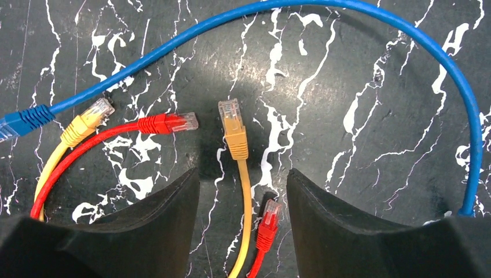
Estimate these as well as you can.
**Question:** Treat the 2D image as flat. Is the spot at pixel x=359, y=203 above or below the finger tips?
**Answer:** Below.

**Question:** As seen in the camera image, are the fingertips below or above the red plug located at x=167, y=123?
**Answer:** Below.

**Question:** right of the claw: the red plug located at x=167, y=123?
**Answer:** No.

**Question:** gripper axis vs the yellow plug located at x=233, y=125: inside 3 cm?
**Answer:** Yes.

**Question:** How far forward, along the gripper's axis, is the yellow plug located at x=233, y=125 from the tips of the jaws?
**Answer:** ~24 mm.

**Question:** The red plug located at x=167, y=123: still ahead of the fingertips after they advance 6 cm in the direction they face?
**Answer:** No.

